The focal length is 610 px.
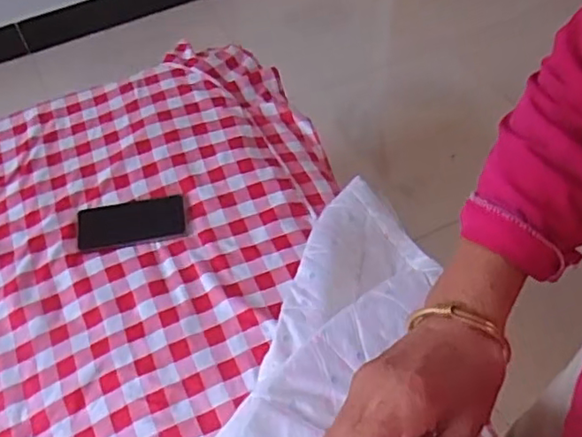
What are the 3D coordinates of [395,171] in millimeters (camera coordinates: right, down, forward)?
(275, -124, 1610)

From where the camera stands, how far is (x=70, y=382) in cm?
79.1

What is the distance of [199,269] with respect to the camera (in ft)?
2.840

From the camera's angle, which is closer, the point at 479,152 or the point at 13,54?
the point at 479,152

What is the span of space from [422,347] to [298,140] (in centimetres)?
73.9

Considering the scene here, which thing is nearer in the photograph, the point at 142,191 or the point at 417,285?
the point at 417,285

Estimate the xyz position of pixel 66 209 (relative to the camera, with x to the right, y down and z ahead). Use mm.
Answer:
(-345, -14, 945)

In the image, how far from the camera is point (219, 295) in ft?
2.776

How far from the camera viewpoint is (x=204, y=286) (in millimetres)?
854

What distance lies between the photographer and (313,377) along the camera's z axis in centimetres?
66.7

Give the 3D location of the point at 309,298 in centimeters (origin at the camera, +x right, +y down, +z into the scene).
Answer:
(2.3, 10.2, 78.2)

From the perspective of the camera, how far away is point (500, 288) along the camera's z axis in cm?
35.4

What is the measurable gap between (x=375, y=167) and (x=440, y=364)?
1.316 meters

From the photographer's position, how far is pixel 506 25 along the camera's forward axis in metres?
1.818

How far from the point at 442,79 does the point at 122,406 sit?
1307mm

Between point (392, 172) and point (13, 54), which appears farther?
point (13, 54)

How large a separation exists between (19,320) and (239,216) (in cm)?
34.1

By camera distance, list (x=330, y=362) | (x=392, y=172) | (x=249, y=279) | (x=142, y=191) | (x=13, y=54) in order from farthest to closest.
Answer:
(x=13, y=54), (x=392, y=172), (x=142, y=191), (x=249, y=279), (x=330, y=362)

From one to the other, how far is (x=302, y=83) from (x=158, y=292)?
3.604 feet

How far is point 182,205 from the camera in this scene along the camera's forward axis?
945mm

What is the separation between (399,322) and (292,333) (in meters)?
0.130

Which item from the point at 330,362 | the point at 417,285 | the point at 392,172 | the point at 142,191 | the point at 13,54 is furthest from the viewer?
the point at 13,54

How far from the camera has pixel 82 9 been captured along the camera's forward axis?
184.9cm
